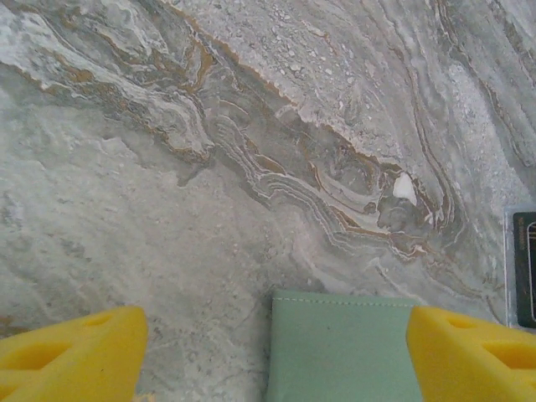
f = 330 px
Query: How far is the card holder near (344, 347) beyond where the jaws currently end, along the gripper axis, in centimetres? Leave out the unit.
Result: 3.3
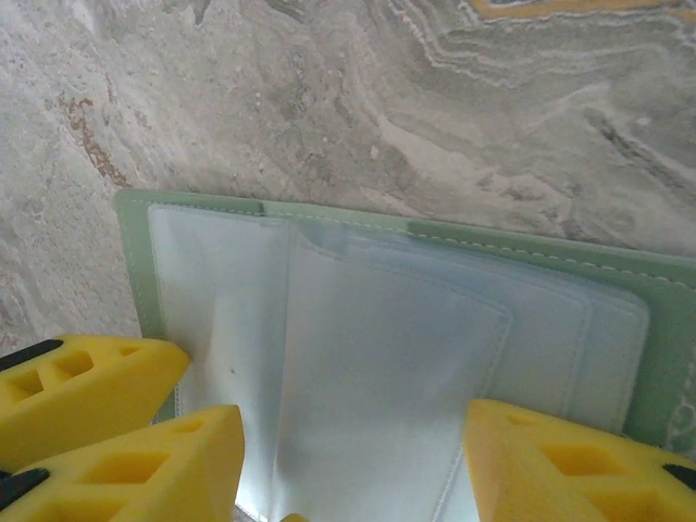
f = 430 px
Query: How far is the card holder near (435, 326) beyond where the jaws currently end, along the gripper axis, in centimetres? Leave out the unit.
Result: 1.3
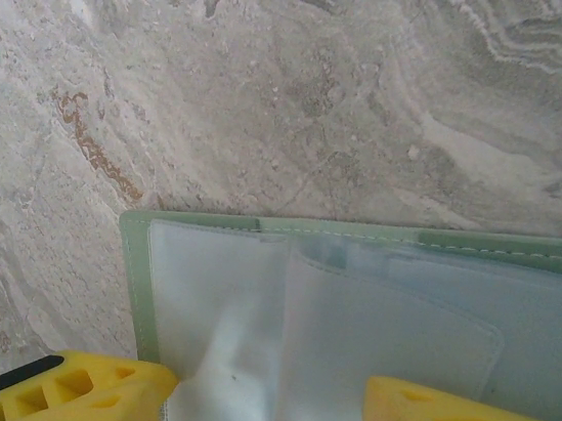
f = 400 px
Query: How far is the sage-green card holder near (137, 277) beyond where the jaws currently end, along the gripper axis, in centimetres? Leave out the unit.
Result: 6.8
